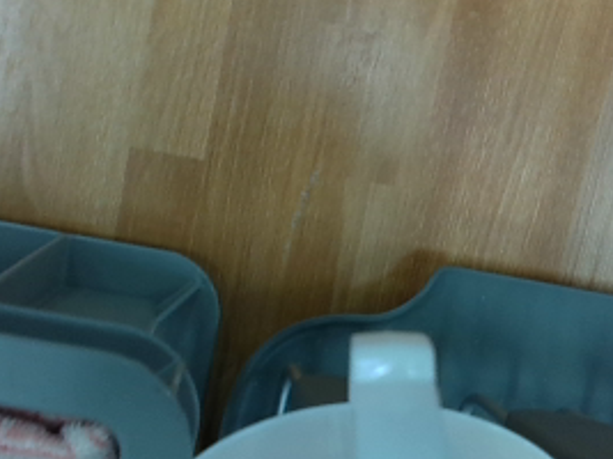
The image puts the spot at pixel (212, 402) at a depth of 280 mm.
The spot at pixel (471, 164) lies at roughly 273 mm from the camera.
The distance from the spot at pixel (258, 143) to the spot at pixel (611, 69) is 140 mm.
